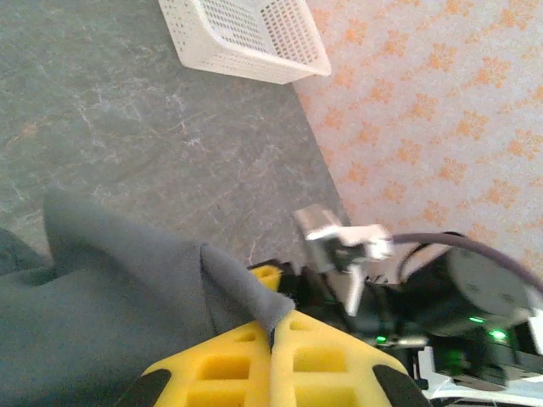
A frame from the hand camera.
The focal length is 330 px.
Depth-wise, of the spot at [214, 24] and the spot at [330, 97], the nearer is the spot at [214, 24].
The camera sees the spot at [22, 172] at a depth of 31.6 centimeters.
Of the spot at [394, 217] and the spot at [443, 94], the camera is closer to the spot at [443, 94].
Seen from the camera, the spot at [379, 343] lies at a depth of 26.7 centimeters.
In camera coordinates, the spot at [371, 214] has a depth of 78.0 centimeters.
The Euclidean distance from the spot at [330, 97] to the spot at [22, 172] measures 64.1 centimeters.
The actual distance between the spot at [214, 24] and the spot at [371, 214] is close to 52.2 centimeters.
